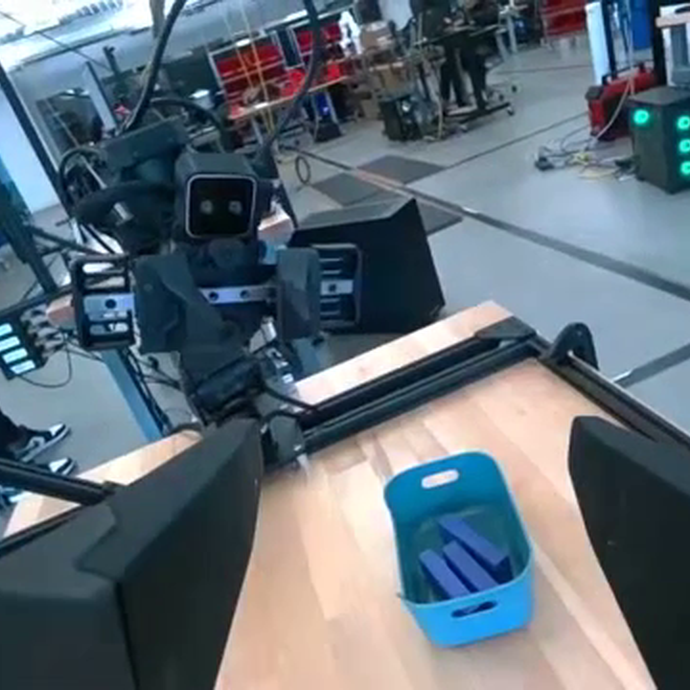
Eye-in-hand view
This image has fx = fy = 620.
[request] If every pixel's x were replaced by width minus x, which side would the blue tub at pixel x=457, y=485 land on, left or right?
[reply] left
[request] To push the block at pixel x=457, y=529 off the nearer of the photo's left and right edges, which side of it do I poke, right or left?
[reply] left
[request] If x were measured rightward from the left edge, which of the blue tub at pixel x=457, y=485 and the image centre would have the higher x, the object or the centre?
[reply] the object
